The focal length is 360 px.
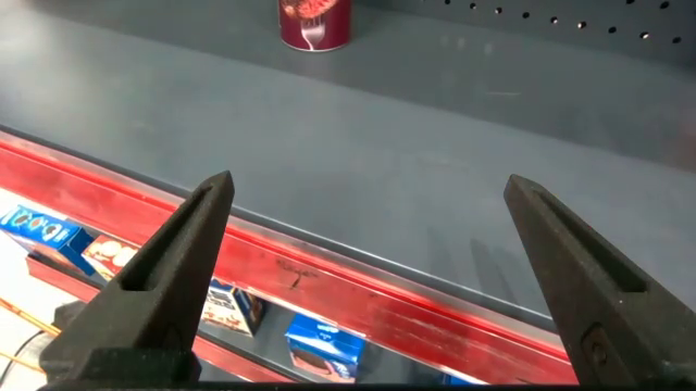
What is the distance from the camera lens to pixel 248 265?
0.204 metres

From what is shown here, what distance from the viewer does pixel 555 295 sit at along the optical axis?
9.5cm

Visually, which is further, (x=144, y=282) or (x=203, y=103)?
(x=203, y=103)

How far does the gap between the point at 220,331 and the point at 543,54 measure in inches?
21.03

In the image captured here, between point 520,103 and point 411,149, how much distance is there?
0.329ft

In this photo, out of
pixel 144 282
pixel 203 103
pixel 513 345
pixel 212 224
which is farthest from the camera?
pixel 203 103

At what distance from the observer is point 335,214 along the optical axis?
7.81 inches

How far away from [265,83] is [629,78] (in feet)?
0.959

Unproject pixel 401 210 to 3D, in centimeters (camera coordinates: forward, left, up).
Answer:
(20.1, -3.1, -0.8)

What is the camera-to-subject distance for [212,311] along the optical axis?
0.496 m

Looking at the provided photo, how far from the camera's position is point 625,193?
21.0 cm

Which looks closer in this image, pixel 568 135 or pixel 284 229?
pixel 284 229

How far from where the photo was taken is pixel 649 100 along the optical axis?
0.268m

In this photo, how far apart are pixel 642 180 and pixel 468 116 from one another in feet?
0.367

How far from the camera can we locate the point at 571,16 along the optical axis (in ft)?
1.075

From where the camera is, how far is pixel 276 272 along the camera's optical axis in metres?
0.198

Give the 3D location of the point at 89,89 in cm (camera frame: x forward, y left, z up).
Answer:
(26.2, 19.1, 8.0)
